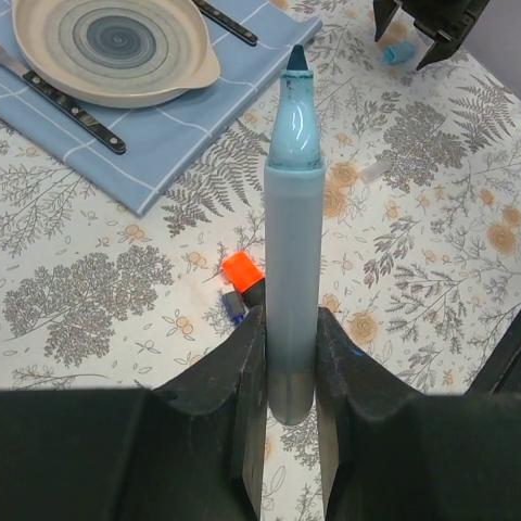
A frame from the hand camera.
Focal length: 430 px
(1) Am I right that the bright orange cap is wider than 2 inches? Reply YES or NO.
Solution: NO
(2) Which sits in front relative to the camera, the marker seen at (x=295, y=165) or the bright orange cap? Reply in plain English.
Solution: Out of the marker seen at (x=295, y=165) and the bright orange cap, closest to the camera is the marker.
